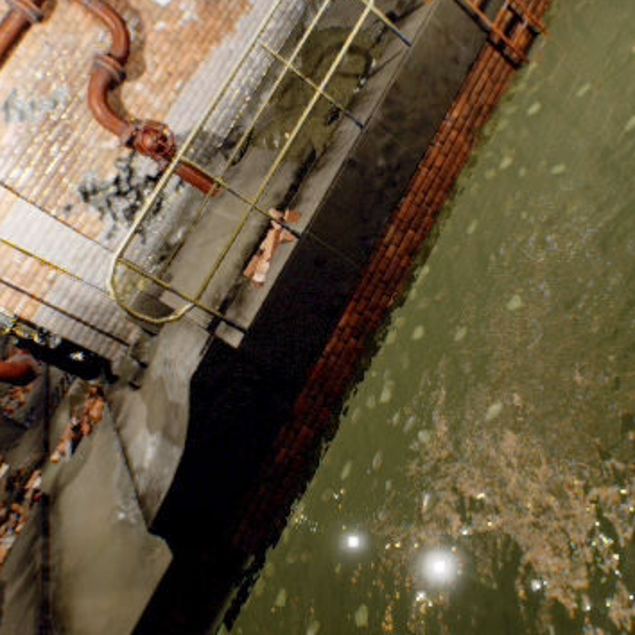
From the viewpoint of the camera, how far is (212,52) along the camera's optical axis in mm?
6827

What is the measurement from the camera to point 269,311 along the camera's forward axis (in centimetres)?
521

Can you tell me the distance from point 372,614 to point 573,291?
4.29m

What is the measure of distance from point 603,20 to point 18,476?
11387mm

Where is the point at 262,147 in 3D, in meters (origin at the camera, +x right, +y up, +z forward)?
(-0.67, 2.10, 6.82)

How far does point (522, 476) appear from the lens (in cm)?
693

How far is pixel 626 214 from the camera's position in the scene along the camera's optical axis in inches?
279

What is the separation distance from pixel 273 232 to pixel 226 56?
2.80m

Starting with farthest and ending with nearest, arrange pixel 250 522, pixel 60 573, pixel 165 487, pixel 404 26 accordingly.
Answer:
1. pixel 60 573
2. pixel 404 26
3. pixel 250 522
4. pixel 165 487

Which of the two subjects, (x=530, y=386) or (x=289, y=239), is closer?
(x=289, y=239)

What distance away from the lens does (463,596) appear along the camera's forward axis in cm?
680

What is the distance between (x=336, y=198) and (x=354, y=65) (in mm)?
1843

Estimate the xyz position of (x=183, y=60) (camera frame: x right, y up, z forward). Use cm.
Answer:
(-163, 316, 670)

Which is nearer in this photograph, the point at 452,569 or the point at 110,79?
the point at 110,79

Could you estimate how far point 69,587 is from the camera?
6262mm

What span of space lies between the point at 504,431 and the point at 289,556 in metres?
2.92

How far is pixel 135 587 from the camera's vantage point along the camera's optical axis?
18.2ft

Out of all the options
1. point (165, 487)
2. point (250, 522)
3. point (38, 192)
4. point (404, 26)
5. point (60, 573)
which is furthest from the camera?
point (60, 573)

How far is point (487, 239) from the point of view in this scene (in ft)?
20.4

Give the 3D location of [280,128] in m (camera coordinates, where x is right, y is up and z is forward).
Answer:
(-0.43, 2.25, 6.56)

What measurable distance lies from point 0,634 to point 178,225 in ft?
16.2

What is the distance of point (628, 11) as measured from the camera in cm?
664

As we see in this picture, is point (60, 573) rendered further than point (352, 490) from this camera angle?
Yes
